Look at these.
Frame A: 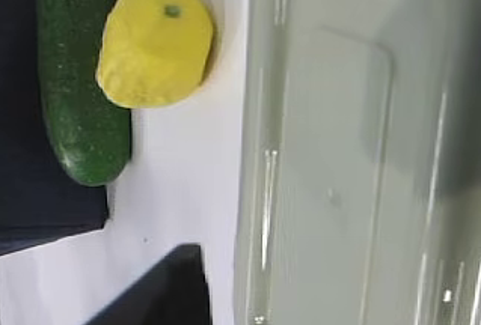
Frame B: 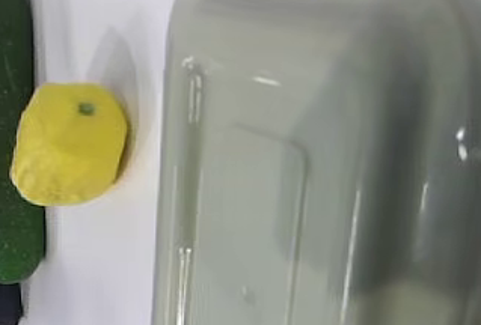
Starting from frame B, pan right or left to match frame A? left
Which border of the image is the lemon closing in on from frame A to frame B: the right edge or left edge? left edge
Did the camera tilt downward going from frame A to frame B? no
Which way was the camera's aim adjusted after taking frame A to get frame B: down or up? up
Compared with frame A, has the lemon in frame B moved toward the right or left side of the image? left
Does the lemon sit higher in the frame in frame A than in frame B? yes
